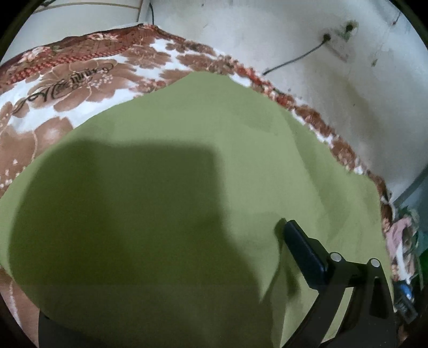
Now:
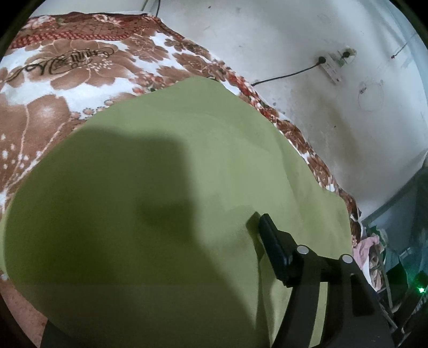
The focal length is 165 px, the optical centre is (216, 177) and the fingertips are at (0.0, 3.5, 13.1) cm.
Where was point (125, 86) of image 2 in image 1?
[126, 96]
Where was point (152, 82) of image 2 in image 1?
[154, 88]
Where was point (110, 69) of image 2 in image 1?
[111, 83]
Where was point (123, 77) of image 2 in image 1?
[123, 88]
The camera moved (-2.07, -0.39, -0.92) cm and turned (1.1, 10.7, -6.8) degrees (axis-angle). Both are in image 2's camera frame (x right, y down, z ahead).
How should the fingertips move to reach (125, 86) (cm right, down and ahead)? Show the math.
In image 1: (126, 96)
Lens distortion: too large to triangulate
Depth by eye: about 16.2 cm
Right of the camera: about -11.5 cm
Down from the camera: about -11.6 cm
From the fingertips = (right, down, depth) - fingertips = (-11.5, -11.6, 16.2) - (0.0, 3.5, 13.1) = (-11.5, -15.1, 3.1) cm
Between the fingers? no
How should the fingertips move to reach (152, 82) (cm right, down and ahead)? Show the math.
In image 1: (154, 88)
Lens distortion: too large to triangulate
Depth by eye: about 21.1 cm
Right of the camera: about -10.0 cm
Down from the camera: about -14.7 cm
From the fingertips = (right, down, depth) - fingertips = (-10.0, -14.7, 21.1) - (0.0, 3.5, 13.1) = (-10.0, -18.2, 8.0) cm
Between the fingers? no
